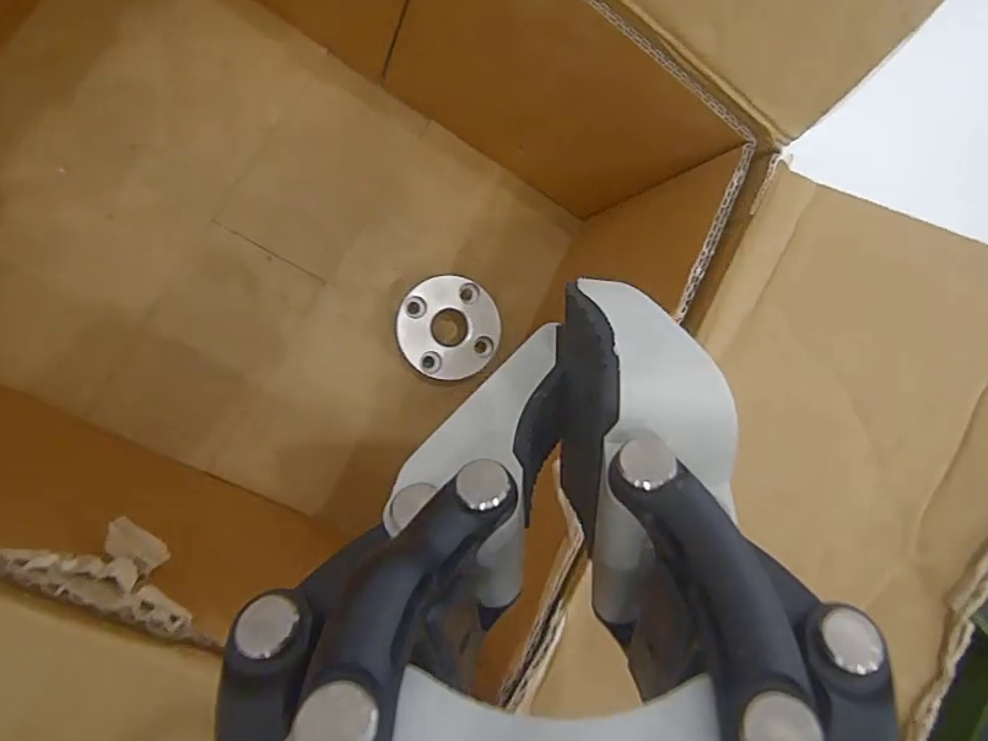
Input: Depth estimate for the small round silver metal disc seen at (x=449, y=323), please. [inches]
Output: 13.2
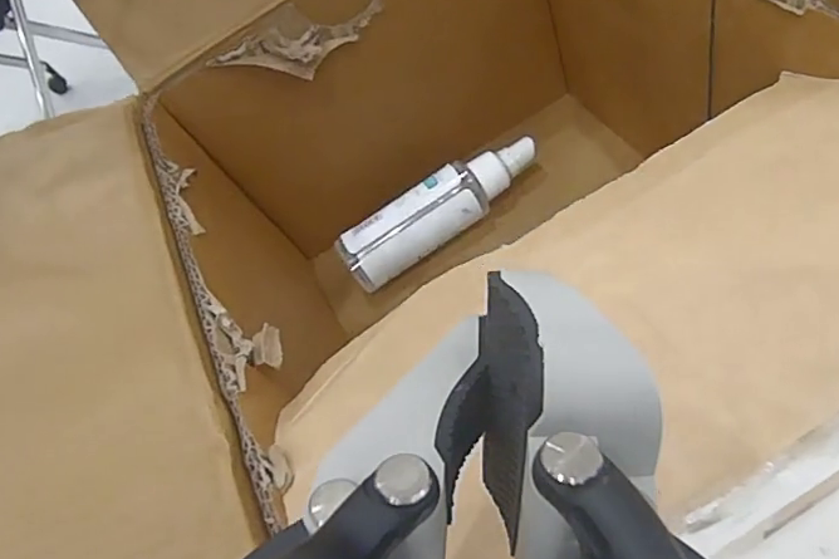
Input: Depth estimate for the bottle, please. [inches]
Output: 15.2
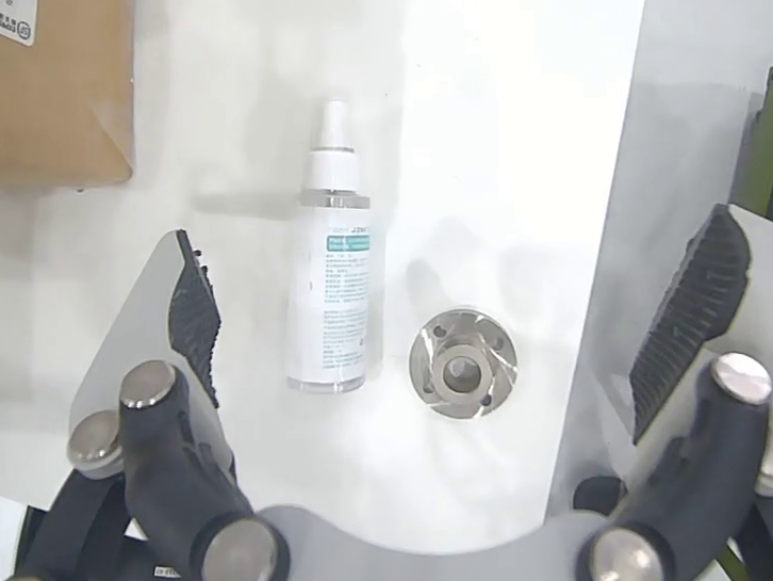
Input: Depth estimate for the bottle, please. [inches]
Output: 9.6
